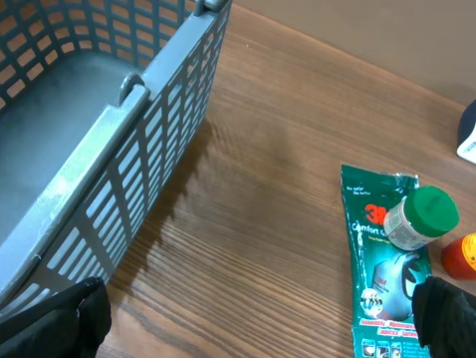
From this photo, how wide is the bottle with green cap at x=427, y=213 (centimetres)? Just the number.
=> 6.6
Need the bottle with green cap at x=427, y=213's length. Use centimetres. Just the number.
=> 9.9
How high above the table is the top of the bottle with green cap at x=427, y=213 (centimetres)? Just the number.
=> 9.2
